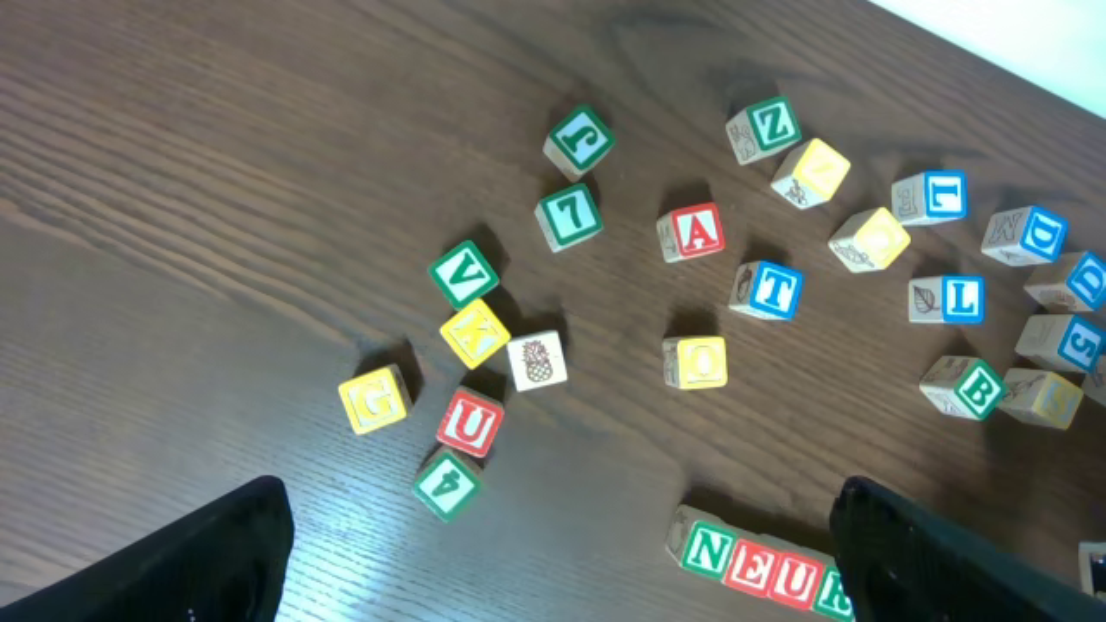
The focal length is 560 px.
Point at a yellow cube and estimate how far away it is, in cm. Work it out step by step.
Location: (375, 398)
Opposite edges: (347, 411), (406, 387)
Apparent size = √((406 − 347)² + (411 − 387)²) = 64 px
Physical size ≈ 3.4 cm
Distance from the camera = focal length × physical size ÷ apparent size = 560 × 3.4 ÷ 64 = 29.8 cm
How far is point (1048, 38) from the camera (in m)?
0.373
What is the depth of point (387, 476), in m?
0.342
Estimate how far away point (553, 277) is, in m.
0.358
